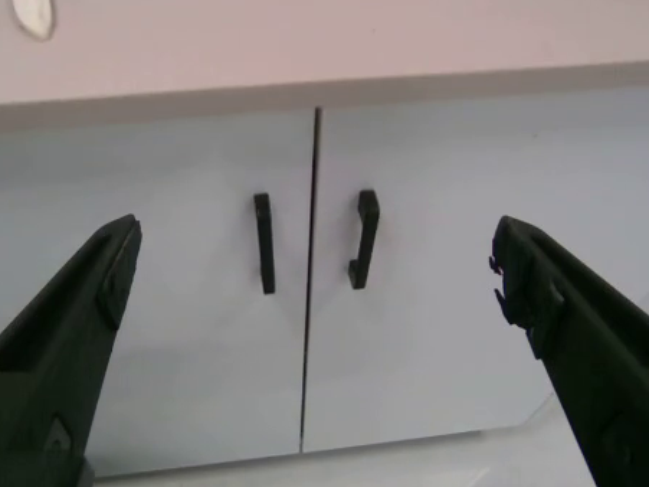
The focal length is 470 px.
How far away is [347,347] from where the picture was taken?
1.724ft

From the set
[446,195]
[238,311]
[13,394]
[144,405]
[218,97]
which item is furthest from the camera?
[144,405]

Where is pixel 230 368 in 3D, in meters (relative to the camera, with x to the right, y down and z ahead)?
(-0.106, 0.140, 0.524)

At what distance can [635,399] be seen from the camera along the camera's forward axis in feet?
0.25

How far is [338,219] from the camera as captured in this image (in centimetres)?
38.0

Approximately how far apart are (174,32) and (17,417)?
28.2 cm

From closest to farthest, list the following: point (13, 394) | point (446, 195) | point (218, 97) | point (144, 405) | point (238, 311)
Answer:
point (13, 394) → point (218, 97) → point (446, 195) → point (238, 311) → point (144, 405)

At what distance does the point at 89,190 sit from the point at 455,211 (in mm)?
283

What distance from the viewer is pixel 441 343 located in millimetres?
547

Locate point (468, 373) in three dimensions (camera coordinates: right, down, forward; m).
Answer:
(0.180, 0.165, 0.609)

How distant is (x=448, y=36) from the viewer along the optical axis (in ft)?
1.01

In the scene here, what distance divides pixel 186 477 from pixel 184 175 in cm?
59.4

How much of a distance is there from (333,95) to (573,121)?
0.18 metres

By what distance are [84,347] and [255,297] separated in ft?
1.17

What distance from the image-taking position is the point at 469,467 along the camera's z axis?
0.79m

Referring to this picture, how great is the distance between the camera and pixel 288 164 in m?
0.34

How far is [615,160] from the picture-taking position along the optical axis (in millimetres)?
382

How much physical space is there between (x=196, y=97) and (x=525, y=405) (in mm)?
656

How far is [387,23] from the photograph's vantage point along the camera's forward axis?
1.020 ft

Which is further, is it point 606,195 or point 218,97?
point 606,195

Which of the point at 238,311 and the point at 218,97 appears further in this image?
the point at 238,311

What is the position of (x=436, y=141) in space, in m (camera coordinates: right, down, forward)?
(0.079, -0.072, 0.341)

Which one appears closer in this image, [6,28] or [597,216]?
[6,28]
